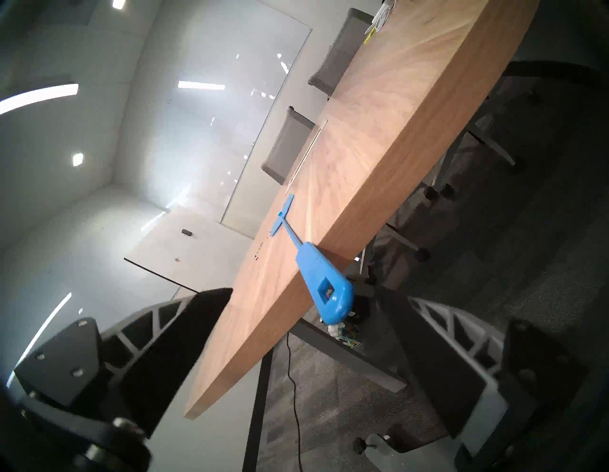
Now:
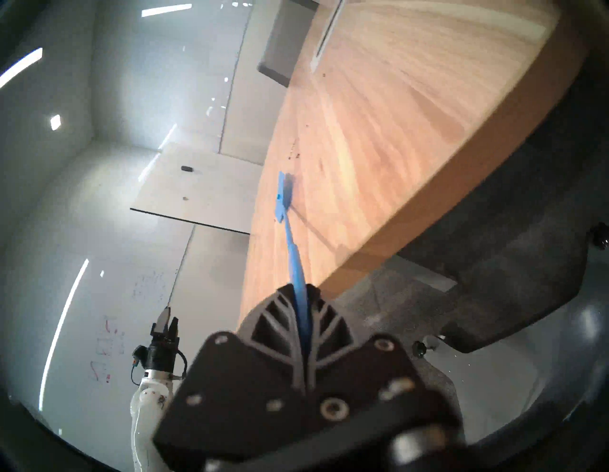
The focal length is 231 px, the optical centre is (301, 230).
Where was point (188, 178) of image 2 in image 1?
[185, 241]
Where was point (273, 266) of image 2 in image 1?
[218, 346]
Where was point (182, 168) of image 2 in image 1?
[182, 230]
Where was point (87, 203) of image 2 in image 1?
[86, 241]
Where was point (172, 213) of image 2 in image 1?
[161, 271]
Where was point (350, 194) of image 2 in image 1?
[251, 311]
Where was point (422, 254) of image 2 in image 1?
[380, 353]
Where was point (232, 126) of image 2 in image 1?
[237, 202]
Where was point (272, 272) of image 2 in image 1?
[216, 351]
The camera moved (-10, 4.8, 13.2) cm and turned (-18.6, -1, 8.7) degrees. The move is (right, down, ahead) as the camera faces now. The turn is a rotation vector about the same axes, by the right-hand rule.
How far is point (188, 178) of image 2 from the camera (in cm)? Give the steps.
Same point in image 1: (185, 241)
Lens distortion: small
Without the rotation = (185, 241) rotated by (18.6, 1, -8.7) degrees = (184, 183)
Shift in y = 183 - 178 = 5 px, too small to triangulate
Depth: about 256.9 cm
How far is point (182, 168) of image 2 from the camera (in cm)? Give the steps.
Same point in image 1: (182, 230)
Lens distortion: small
Without the rotation = (182, 230) rotated by (18.6, 1, -8.7) degrees = (178, 172)
Shift in x = 178 - 182 = -4 px, too small to triangulate
Depth: about 263.3 cm
